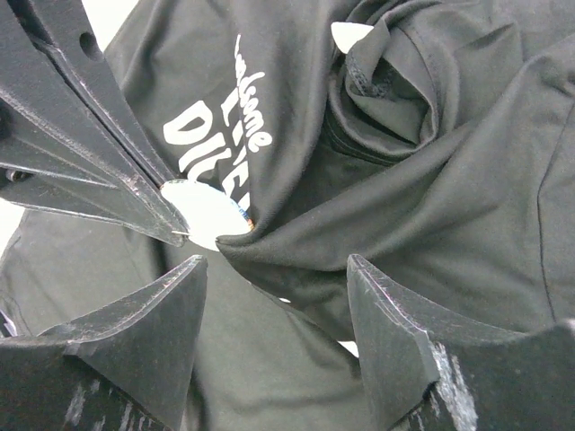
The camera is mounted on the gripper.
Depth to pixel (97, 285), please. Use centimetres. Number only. 30.9
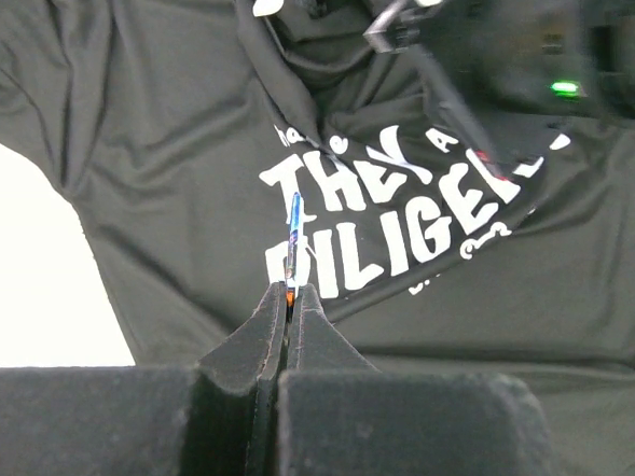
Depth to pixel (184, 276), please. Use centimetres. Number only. 29.5
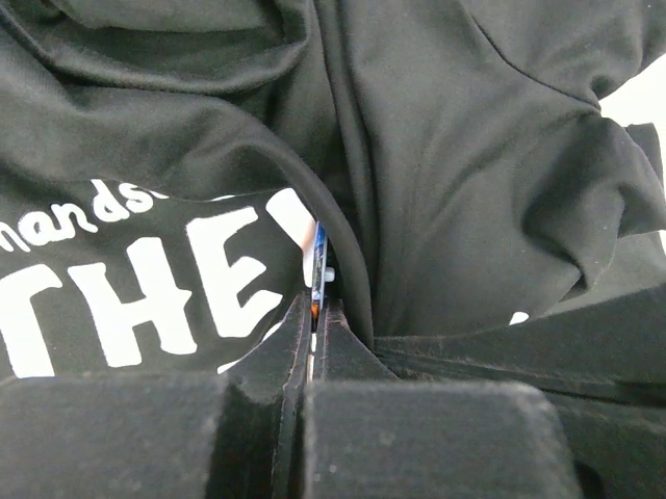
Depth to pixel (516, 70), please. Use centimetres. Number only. 16.0
